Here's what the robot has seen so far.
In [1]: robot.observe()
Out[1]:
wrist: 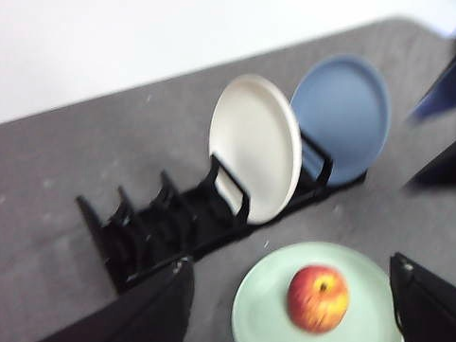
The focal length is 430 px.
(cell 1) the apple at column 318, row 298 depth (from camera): 48 centimetres
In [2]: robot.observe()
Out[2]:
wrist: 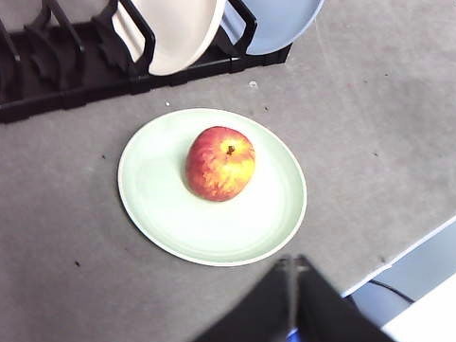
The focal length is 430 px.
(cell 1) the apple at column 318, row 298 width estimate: 7 centimetres
